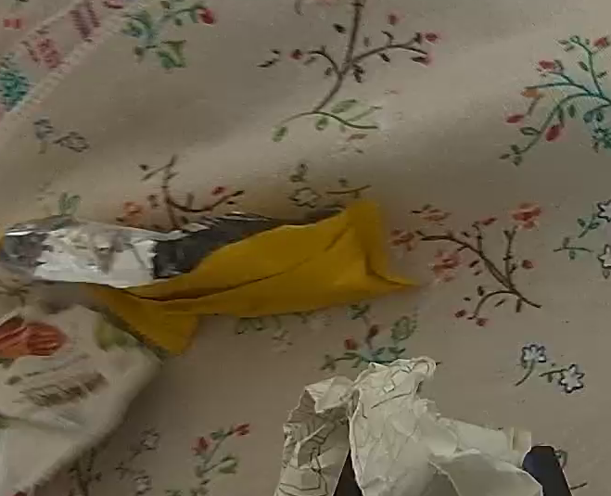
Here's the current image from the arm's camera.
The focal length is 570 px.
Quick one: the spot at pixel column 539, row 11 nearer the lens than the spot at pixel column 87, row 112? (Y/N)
Y
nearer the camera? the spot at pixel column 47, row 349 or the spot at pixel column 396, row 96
The spot at pixel column 396, row 96
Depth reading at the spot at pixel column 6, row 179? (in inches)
8.6 in
